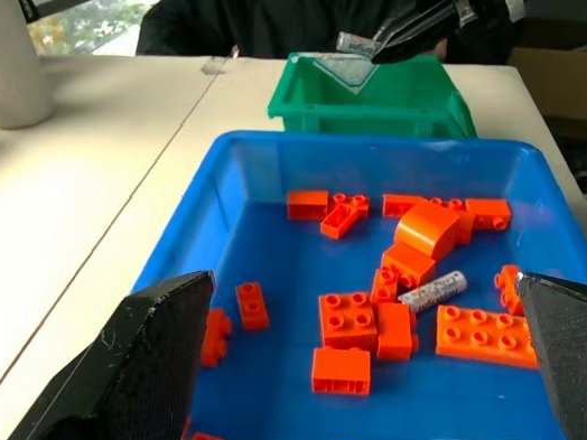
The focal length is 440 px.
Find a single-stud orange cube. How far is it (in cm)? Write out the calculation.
Position in the image: (427, 227)
Opposite edges: (403, 215), (455, 240)
Apparent span = √((455 - 403)² + (240 - 215)²) = 58 px
Real span ≈ 3.8 cm
Depth = focal length · real span / apparent span = 440 · 3.8 / 58 = 28.8 cm
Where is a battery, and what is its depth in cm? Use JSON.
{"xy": [449, 284], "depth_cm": 26.8}
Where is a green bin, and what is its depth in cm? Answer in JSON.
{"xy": [411, 99], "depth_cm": 42.0}
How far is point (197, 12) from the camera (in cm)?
78.9
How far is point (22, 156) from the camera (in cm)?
43.4
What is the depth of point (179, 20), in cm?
75.9
